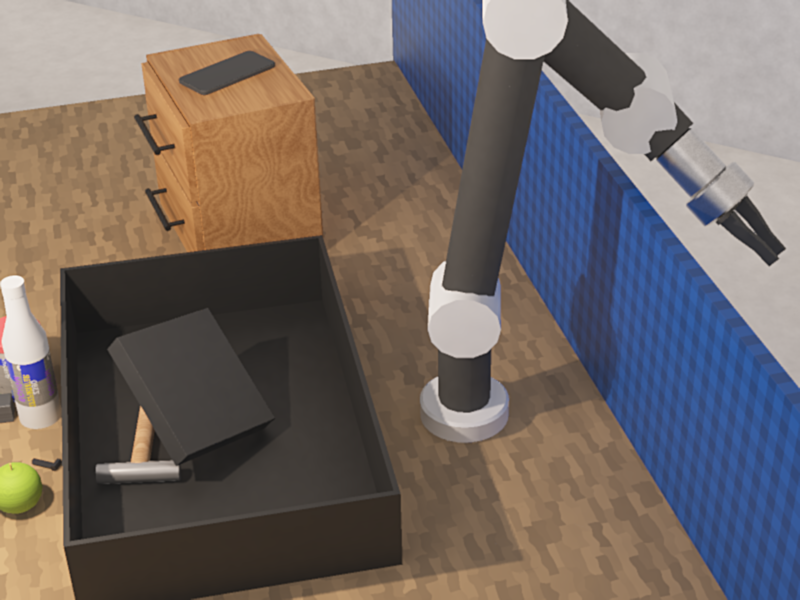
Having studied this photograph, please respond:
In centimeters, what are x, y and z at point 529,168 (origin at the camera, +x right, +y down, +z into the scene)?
(20.1, -20.4, 217.9)

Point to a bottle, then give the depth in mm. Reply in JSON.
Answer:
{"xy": [28, 360], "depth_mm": 1925}

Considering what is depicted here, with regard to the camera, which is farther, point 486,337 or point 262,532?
point 486,337

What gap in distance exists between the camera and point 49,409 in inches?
78.11

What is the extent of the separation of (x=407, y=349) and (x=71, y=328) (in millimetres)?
502

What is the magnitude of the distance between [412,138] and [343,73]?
321mm

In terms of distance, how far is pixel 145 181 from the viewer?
256.3 cm

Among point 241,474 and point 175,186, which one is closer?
point 241,474

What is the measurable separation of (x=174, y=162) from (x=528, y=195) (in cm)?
57.0

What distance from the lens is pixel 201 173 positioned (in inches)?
85.73

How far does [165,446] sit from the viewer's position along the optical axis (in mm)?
1866

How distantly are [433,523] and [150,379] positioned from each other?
422 millimetres

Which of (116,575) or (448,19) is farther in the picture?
(448,19)

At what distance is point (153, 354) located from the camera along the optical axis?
74.68 inches

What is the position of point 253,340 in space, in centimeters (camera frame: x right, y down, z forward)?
(-22.4, 6.2, 215.0)

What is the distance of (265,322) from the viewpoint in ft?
7.178

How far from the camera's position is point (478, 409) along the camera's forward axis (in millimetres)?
1950

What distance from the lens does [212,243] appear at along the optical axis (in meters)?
2.253
